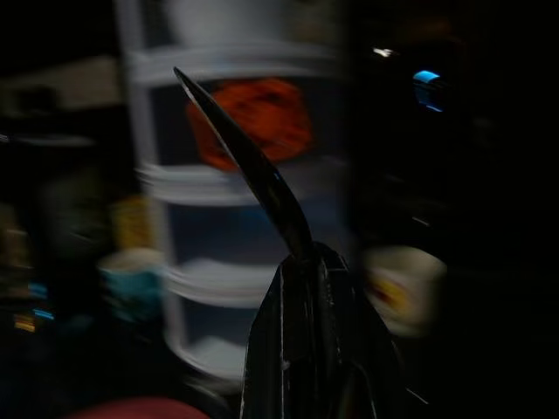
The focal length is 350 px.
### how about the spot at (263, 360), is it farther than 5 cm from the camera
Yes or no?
Yes

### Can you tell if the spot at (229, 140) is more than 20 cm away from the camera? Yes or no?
No

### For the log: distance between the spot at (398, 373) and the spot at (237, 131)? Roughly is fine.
Approximately 7 cm

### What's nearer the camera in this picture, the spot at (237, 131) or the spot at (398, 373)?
The spot at (398, 373)

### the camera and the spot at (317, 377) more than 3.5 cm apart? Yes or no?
Yes

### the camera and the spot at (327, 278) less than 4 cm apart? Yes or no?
No

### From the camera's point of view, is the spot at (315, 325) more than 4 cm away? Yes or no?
Yes

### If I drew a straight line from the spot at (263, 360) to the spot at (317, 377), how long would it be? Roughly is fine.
Approximately 1 cm

